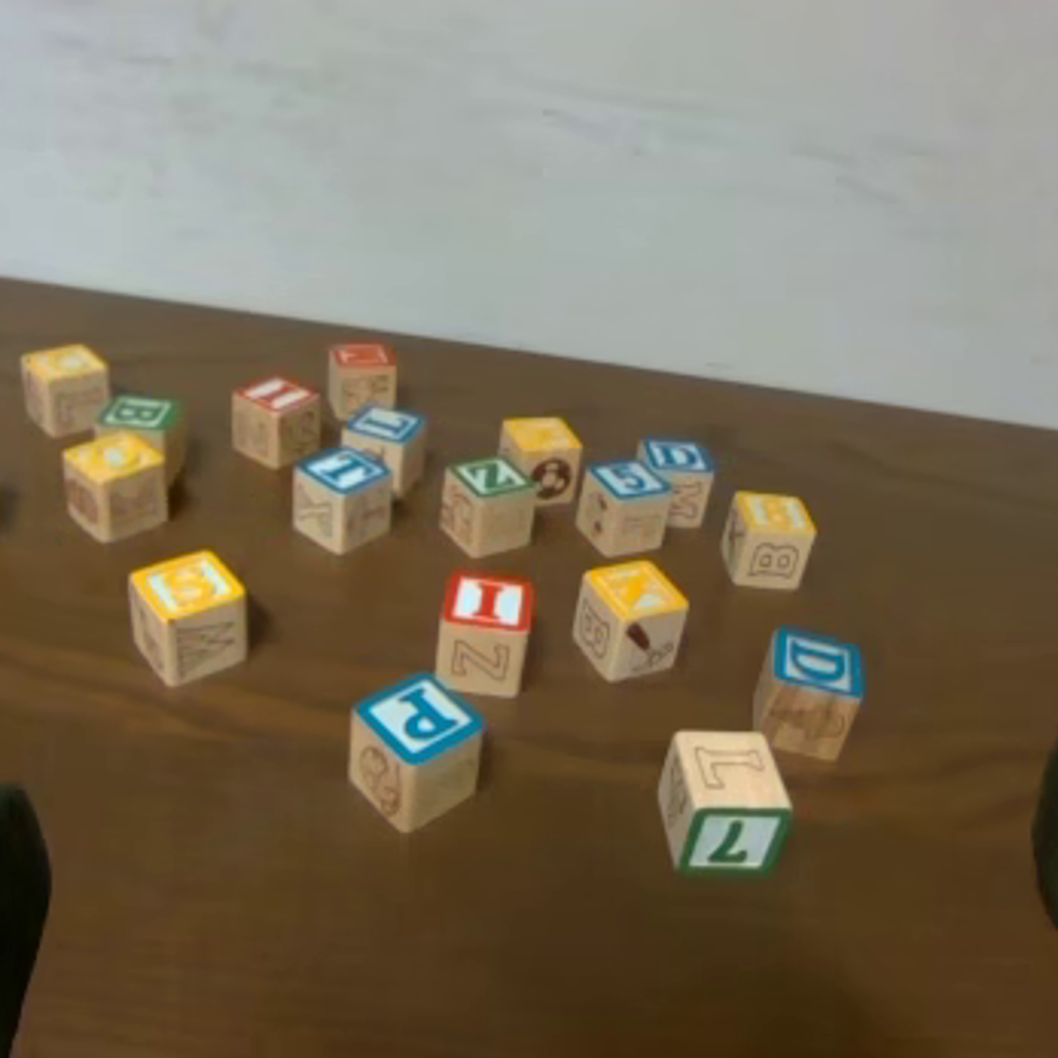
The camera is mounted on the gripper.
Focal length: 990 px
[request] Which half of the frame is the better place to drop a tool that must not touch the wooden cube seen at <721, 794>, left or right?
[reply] Left
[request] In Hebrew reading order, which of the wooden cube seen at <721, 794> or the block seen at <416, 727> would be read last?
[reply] The block
